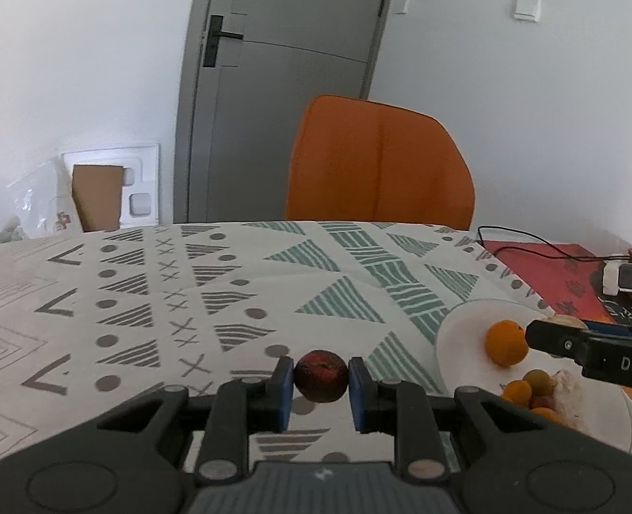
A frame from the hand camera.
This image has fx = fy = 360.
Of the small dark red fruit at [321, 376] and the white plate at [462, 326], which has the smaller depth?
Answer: the small dark red fruit
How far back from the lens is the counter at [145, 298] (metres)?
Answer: 0.283m
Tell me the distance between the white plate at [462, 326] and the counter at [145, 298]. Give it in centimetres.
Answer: 27.3cm
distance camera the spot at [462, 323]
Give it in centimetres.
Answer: 28.1cm
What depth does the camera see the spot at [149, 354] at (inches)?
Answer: 9.0in
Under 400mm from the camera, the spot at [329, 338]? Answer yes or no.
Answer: yes
